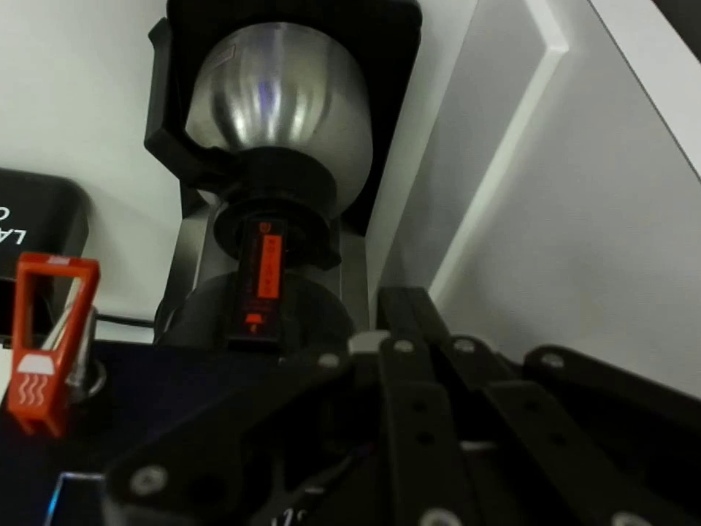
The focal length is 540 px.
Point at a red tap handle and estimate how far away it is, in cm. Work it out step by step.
Pixel: (41, 366)
Edge pixels: (41, 423), (60, 256)
Size in pixels = √((60 − 41)² + (423 − 256)²) = 168 px
Physical size ≈ 6.0 cm
Distance = focal length × physical size ÷ size in pixels = 540 × 6.0 ÷ 168 = 19.3 cm
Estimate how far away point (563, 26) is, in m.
0.335
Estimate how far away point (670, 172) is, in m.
0.234
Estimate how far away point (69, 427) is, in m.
0.222
